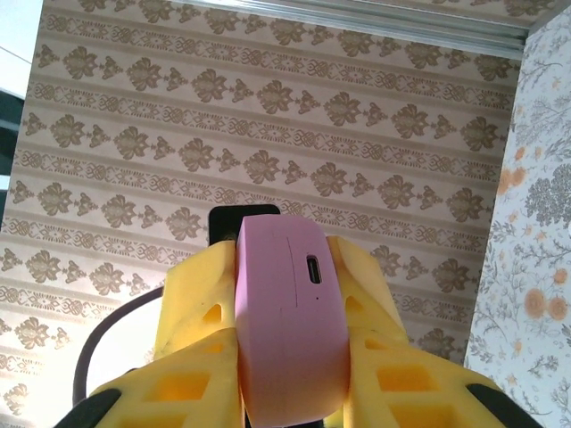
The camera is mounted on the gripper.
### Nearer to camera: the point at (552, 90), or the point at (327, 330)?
point at (327, 330)

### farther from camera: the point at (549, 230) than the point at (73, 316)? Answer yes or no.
no

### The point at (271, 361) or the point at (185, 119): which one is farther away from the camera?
point at (185, 119)

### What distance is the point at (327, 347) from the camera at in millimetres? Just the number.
77

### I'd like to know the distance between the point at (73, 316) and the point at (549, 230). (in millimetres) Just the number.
851

